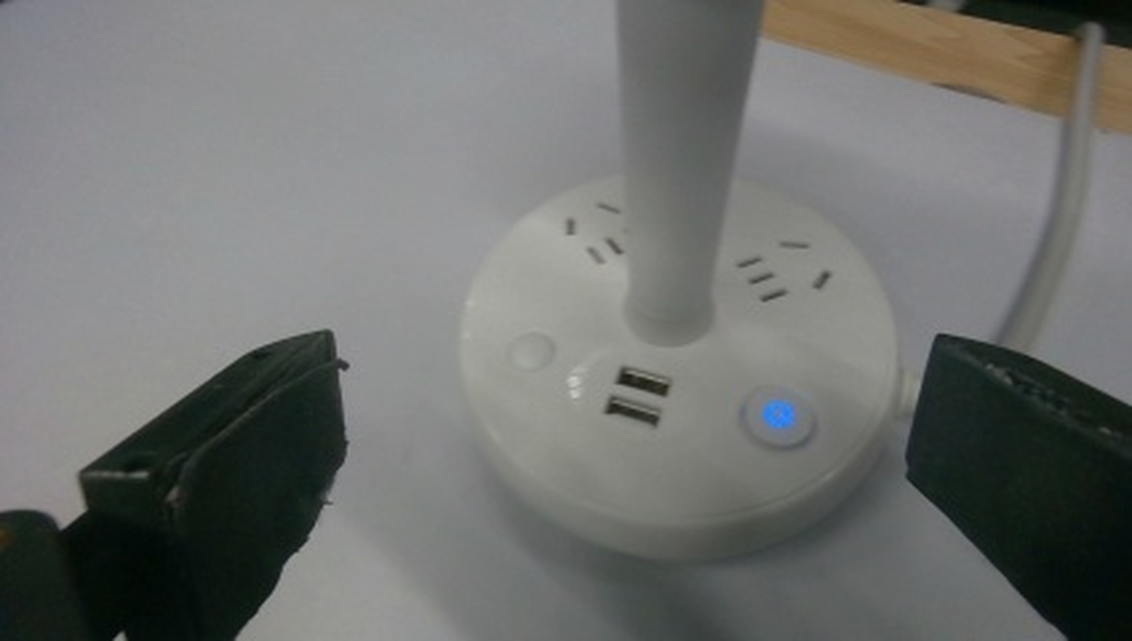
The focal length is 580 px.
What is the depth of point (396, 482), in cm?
16.9
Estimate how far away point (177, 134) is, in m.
0.28
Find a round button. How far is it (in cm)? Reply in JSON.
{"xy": [780, 420], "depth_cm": 13.6}
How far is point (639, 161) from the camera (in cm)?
11.1
